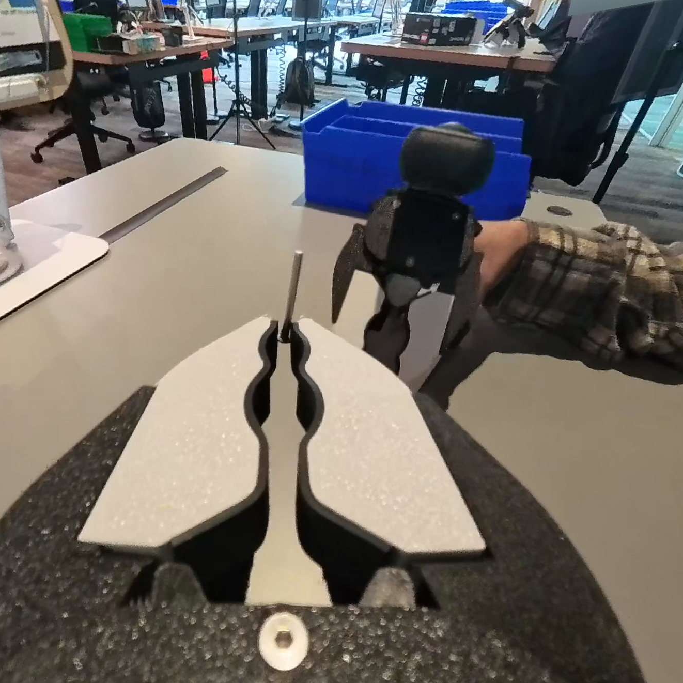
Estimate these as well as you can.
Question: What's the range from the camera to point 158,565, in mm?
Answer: approximately 57 millimetres

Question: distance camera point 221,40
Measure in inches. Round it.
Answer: approximately 104 inches

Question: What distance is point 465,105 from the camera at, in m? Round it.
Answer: approximately 1.82 metres

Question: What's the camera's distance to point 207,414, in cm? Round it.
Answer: approximately 8 centimetres

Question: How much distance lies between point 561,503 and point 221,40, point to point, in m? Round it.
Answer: approximately 3.25 metres

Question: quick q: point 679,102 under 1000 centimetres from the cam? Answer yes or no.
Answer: yes

